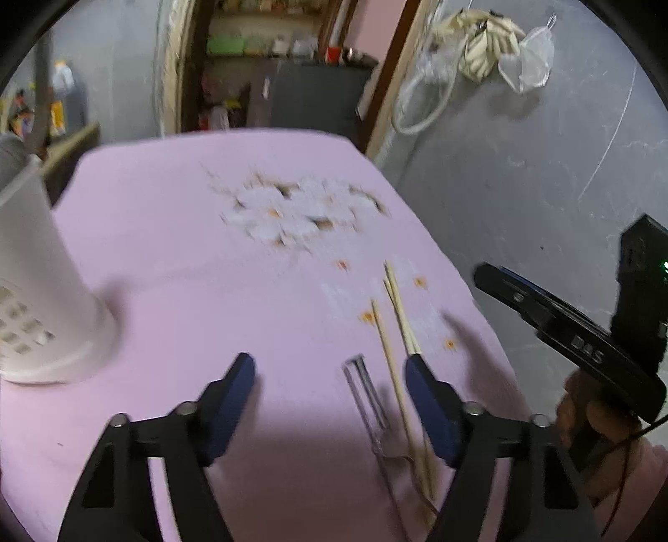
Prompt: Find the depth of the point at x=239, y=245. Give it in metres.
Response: About 0.208 m.

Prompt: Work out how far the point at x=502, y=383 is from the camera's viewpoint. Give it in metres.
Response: Approximately 0.177 m.

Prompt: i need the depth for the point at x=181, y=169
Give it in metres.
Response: Close to 0.262 m.

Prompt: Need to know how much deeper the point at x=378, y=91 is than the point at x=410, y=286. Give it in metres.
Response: 0.497 m farther.

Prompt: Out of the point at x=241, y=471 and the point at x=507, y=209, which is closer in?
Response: The point at x=241, y=471 is in front.

